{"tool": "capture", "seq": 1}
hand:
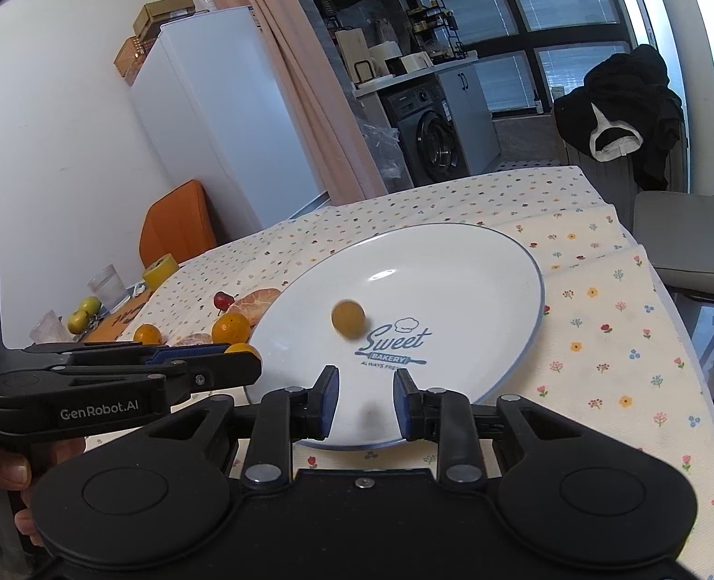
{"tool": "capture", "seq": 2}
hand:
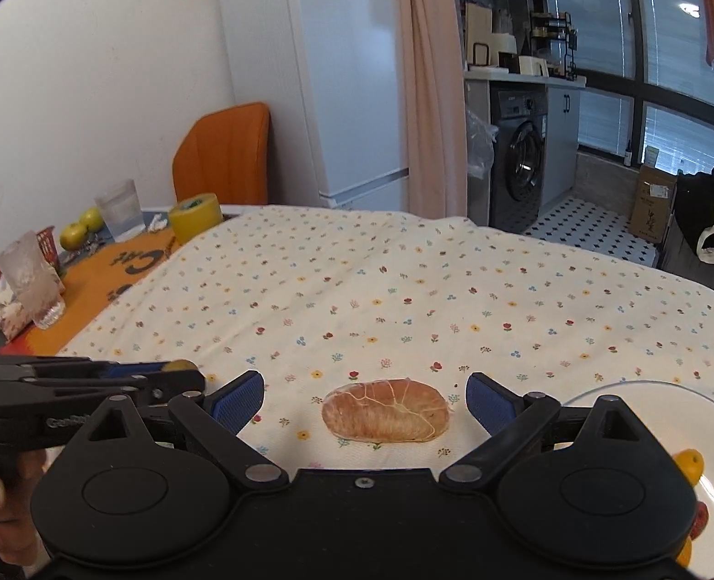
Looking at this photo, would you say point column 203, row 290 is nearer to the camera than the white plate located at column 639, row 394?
No.

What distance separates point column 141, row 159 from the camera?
98.4 cm.

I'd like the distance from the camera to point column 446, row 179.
110.5 cm.

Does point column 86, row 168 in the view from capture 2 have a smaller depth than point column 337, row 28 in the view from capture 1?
Yes.

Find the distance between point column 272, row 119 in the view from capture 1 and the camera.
107.5 cm.

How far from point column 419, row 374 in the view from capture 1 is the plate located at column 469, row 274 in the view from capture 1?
8.7 cm.

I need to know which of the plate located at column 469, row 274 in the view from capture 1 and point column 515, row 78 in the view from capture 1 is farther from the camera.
Point column 515, row 78 in the view from capture 1.

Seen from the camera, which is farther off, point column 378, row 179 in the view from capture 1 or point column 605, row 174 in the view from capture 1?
Point column 378, row 179 in the view from capture 1.

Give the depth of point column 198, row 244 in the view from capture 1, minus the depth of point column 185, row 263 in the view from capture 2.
76.8 cm.

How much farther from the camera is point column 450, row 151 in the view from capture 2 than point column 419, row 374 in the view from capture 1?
85.9 cm.

